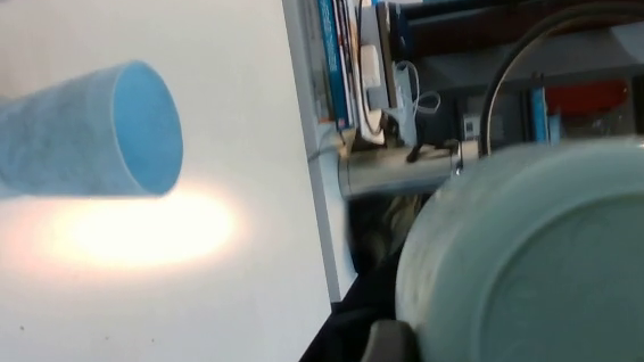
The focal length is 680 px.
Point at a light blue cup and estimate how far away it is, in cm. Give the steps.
Pixel: (99, 134)
Edges: (91, 73), (91, 195)
Size in the image = 195 − 73 = 122 px
True size ≈ 6.8 cm
Distance = focal length × true size ÷ size in the image = 680 × 6.8 ÷ 122 = 37.9 cm
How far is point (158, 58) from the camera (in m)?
0.593
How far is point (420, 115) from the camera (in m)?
1.876
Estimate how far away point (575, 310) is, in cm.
8.9
